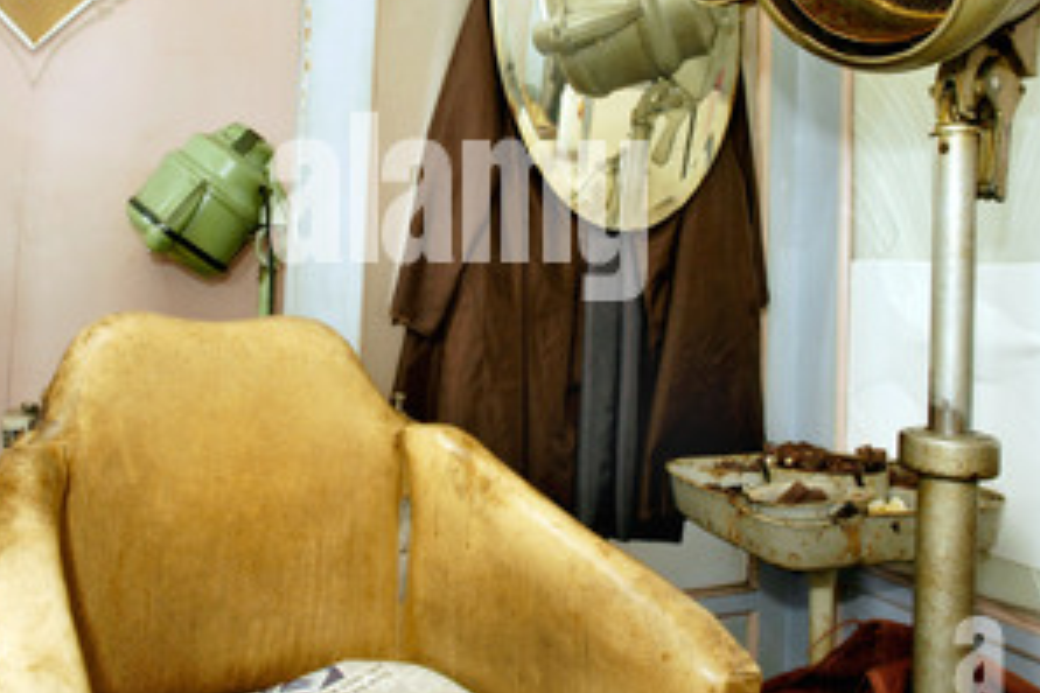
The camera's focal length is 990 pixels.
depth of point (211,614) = 86.2 centimeters
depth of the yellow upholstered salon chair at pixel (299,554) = 91.0 centimeters
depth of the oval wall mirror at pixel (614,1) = 128.7 centimeters
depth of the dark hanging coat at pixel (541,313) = 131.5 centimeters
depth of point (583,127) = 133.5 centimeters
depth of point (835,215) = 152.4 centimeters
